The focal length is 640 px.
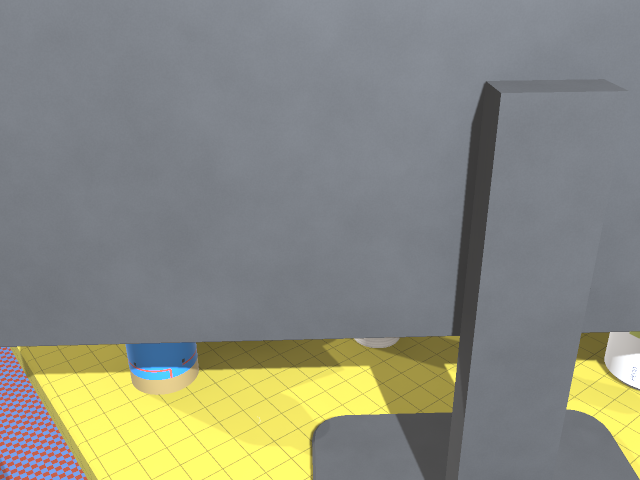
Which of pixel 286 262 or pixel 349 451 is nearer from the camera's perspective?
pixel 286 262

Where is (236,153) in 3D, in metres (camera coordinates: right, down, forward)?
(-0.040, -0.042, 0.308)

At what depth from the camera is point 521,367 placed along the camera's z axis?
33.5 centimetres

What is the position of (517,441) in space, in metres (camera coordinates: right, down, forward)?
(0.110, 0.112, 0.356)

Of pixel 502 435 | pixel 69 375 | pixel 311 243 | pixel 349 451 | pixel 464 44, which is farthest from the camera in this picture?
pixel 69 375

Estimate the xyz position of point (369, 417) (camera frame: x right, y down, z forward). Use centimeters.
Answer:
(3.8, 13.5, 48.7)

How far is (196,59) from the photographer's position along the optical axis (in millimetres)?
288

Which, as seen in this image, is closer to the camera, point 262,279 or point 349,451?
point 262,279

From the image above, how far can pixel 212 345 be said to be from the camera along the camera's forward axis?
0.592 meters

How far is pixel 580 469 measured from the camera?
438mm

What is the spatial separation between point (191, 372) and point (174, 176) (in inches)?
10.65

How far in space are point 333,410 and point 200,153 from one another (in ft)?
0.909

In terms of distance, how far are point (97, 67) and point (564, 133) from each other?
8.25 inches

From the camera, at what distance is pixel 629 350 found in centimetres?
51.7

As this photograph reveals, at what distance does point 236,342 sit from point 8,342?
0.871 ft

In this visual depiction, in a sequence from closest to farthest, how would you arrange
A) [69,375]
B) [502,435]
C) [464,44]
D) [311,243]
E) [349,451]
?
[464,44]
[311,243]
[502,435]
[349,451]
[69,375]

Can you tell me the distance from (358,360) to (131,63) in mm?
357

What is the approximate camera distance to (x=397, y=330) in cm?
35.4

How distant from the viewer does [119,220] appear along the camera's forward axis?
32.1cm

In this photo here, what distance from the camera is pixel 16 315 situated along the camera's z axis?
343mm

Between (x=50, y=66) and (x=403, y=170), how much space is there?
0.170 m

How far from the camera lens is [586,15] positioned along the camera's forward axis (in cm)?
28.5
